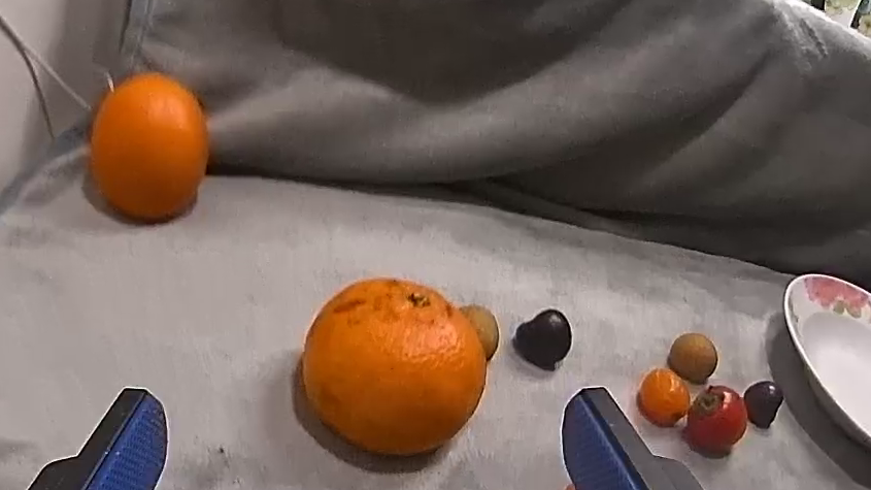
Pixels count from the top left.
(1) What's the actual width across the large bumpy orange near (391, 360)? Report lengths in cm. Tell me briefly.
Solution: Roughly 6.9 centimetres.
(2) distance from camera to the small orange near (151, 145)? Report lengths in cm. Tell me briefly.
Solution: Its depth is about 30.1 centimetres.
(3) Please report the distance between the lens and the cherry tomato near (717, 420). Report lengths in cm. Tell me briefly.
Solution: It's roughly 25.4 centimetres from the lens.
